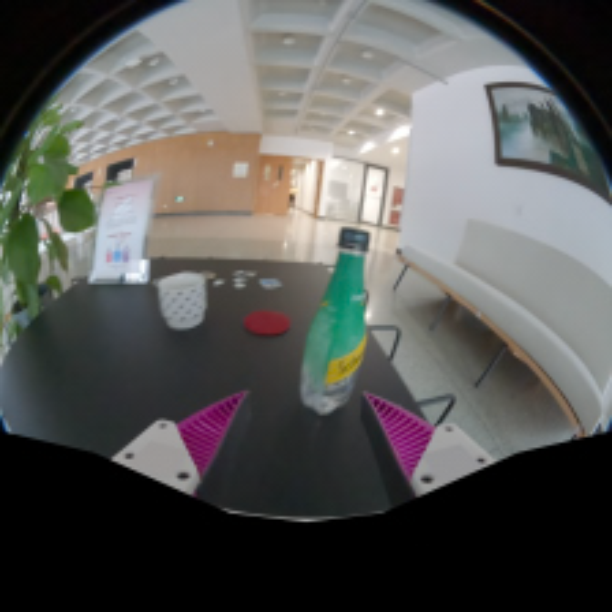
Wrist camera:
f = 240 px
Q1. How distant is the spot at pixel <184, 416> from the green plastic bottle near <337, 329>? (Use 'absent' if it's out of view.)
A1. About 20.4 cm

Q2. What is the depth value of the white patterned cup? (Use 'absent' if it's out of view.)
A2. About 37.3 cm

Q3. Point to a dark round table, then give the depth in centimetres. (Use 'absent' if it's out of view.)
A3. <165, 383>, 27.1 cm

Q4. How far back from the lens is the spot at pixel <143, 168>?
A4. About 507.2 cm

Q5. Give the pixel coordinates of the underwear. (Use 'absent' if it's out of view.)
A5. absent

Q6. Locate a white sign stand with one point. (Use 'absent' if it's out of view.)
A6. <121, 236>

